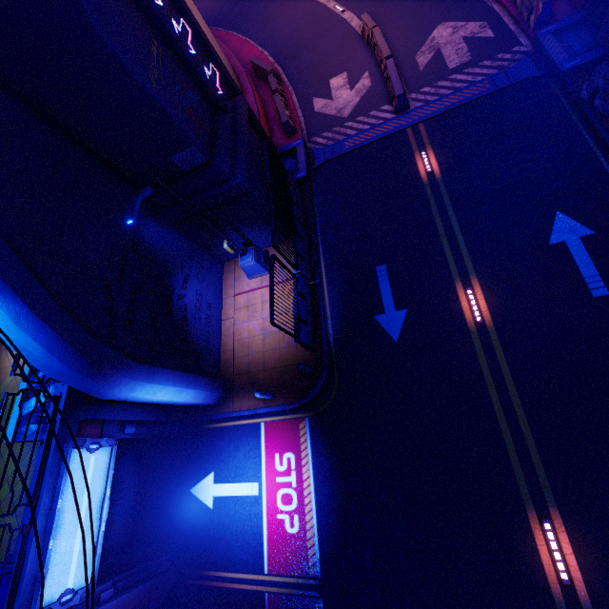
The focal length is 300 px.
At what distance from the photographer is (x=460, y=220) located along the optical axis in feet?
35.1

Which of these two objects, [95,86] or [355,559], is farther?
[355,559]

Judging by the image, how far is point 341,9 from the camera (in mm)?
17938

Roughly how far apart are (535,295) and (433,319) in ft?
9.42

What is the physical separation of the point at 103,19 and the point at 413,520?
14482 millimetres

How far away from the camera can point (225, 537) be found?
10219mm

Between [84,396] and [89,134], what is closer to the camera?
[89,134]

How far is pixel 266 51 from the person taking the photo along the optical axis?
1977 cm

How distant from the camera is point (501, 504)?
771 cm

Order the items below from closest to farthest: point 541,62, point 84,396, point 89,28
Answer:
point 89,28 < point 84,396 < point 541,62

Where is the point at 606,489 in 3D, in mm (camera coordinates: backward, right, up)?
(-7078, 7023, -4302)

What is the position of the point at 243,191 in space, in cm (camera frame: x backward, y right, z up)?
(-1012, -204, 375)

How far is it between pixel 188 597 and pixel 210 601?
0.89 meters

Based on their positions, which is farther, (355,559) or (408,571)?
(355,559)

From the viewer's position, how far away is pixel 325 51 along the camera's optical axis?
17.2 m

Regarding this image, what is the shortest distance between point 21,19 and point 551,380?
14890 millimetres

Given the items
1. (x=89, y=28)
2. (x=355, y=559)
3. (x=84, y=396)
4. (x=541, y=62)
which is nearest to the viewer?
(x=89, y=28)

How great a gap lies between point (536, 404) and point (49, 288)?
12.7 metres

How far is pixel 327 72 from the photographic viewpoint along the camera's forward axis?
54.1ft

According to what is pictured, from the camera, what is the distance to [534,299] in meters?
8.97

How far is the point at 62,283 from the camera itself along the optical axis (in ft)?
24.8

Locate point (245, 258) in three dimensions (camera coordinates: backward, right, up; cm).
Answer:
(-1253, -245, 190)

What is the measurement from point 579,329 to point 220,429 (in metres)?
12.0
